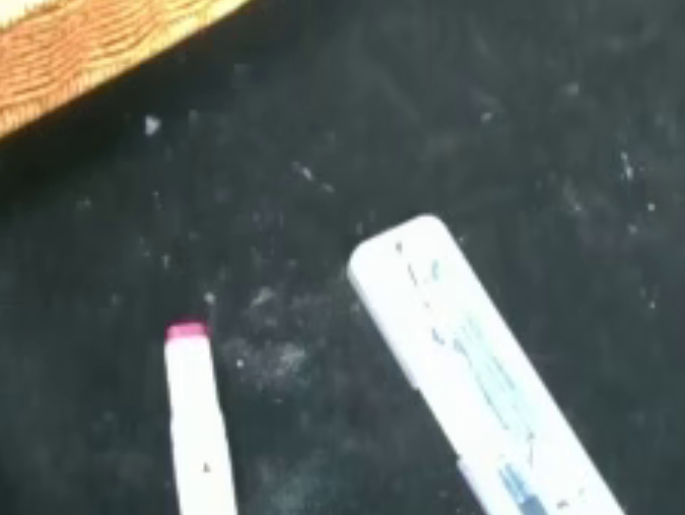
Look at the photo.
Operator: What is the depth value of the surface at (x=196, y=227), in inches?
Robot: The surface at (x=196, y=227) sits about 13.1 inches away.
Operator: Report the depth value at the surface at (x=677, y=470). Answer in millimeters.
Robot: 339 millimeters from the camera.
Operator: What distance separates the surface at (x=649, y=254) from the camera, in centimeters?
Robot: Close to 37.0 centimeters.
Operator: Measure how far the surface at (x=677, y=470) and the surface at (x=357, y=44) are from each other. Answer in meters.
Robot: Around 0.190 meters, point to point.
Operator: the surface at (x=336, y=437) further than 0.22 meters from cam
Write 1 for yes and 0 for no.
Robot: 1
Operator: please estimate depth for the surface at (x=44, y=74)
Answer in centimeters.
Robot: Roughly 31.4 centimeters from the viewpoint.
